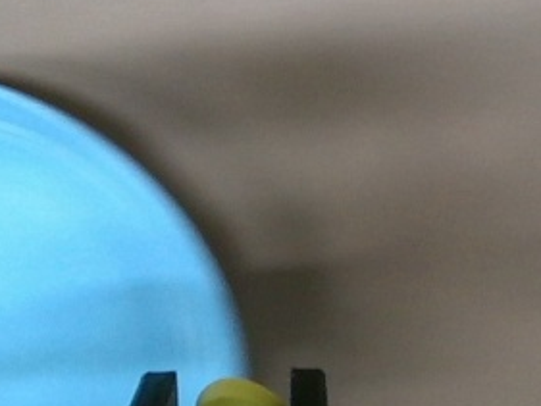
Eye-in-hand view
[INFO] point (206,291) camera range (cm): 22
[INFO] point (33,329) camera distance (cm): 25
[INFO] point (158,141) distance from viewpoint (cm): 23
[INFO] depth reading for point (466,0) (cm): 22
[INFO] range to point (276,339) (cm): 25
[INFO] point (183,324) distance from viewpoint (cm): 24
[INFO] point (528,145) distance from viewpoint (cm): 23
